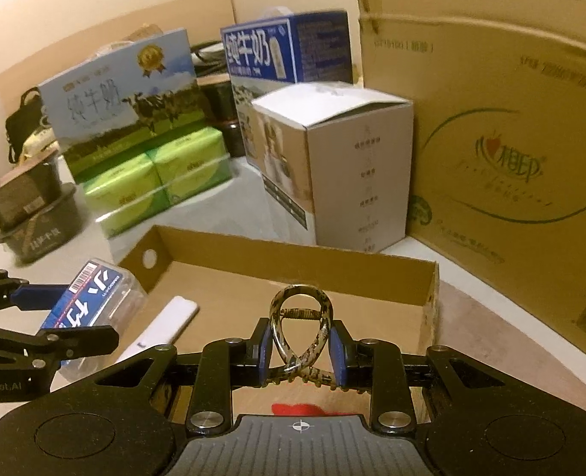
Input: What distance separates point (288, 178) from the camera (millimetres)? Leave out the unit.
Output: 319
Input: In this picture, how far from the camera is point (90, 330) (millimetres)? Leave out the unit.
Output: 148
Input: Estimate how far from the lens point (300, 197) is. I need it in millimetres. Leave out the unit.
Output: 311
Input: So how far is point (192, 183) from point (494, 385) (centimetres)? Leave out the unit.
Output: 54.7
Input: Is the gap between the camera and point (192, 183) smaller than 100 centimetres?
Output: yes
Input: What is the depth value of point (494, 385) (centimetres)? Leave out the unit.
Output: 6.3
